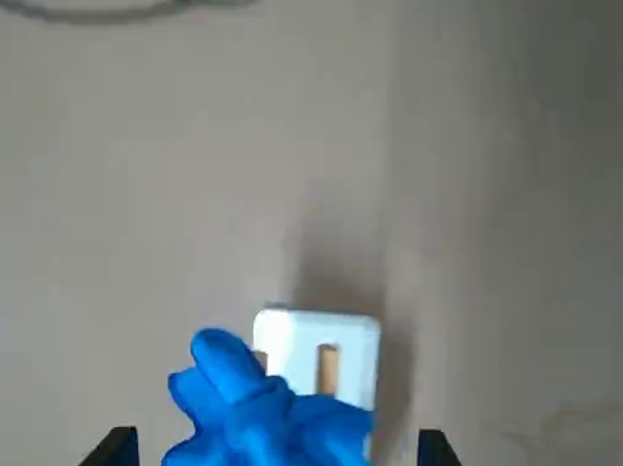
jaws-to-rag at (273, 453) translation (metres; positive means left and down and forward): (+0.01, +0.05, +0.09)
